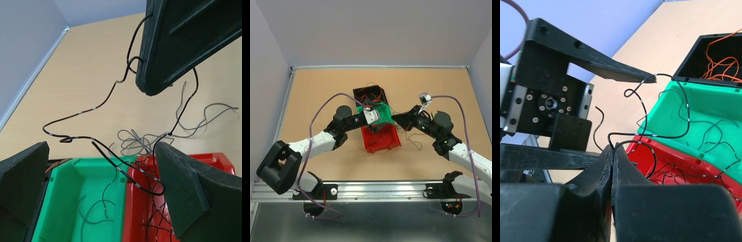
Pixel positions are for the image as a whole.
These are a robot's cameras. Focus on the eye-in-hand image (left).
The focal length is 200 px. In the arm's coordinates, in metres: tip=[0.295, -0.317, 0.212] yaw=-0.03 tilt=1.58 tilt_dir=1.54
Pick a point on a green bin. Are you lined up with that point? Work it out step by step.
Green bin: at (93, 201)
Going straight down, the gripper lands at: (156, 210)
Error right in the picture ≈ -0.102 m
Error up in the picture ≈ 0.026 m
Picture right, in the arm's axes = (cos(yaw), sin(yaw)) = (cos(-0.03), sin(-0.03)) = (1.000, -0.030)
Picture up, in the arm's axes = (-sin(yaw), cos(yaw)) = (0.030, 1.000)
Move = error right × picture right + error up × picture up = -0.102 × (1.000, -0.030) + 0.026 × (0.030, 1.000) = (-0.101, 0.029) m
Target = tip + move = (0.295, -0.317) + (-0.101, 0.029) = (0.194, -0.288) m
Distance to move = √((-0.101)² + 0.029²) = 0.105 m
Lined up (within 0.02 m)? 0.105 ≥ 0.02, so no
